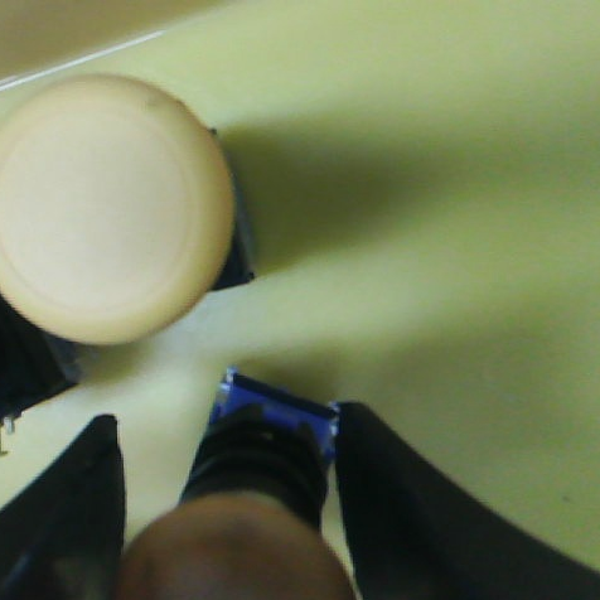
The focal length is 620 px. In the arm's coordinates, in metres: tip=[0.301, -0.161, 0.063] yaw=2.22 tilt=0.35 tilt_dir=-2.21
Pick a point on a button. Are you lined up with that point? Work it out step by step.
Button: pixel (240, 548)
Spot straight below the gripper: (239, 458)
Gap right in the picture ~ 0.004 m
Gap up in the picture ~ 0.000 m
Picture right, in the arm's axes = (cos(yaw), sin(yaw)) = (cos(2.22), sin(2.22)) = (-0.605, 0.797)
Picture up, in the arm's axes = (-sin(yaw), cos(yaw)) = (-0.797, -0.605)
Move = gap right * picture right + gap up * picture up = 0.004 * (-0.605, 0.797) + 0.000 * (-0.797, -0.605) = (-0.002, 0.003) m
Goal = tip + move = (0.301, -0.161) + (-0.002, 0.003) = (0.299, -0.158) m
Distance to move = sqrt((-0.002)**2 + 0.003**2) = 0.004 m
Lined up (within 0.02 m)? 0.004 < 0.02, so yes
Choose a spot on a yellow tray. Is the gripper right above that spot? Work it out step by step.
Yellow tray: pixel (454, 189)
Spot straight below the gripper: (239, 458)
Gap right in the picture ~ 0.052 m
Gap up in the picture ~ 0.055 m
Picture right, in the arm's axes = (cos(yaw), sin(yaw)) = (cos(2.22), sin(2.22)) = (-0.605, 0.797)
Picture up, in the arm's axes = (-sin(yaw), cos(yaw)) = (-0.797, -0.605)
Move = gap right * picture right + gap up * picture up = 0.052 * (-0.605, 0.797) + 0.055 * (-0.797, -0.605) = (-0.075, 0.008) m
Goal = tip + move = (0.301, -0.161) + (-0.075, 0.008) = (0.226, -0.153) m
Distance to move = sqrt((-0.075)**2 + 0.008**2) = 0.075 m
Lined up (within 0.02 m)? 0.075 >= 0.02, so no
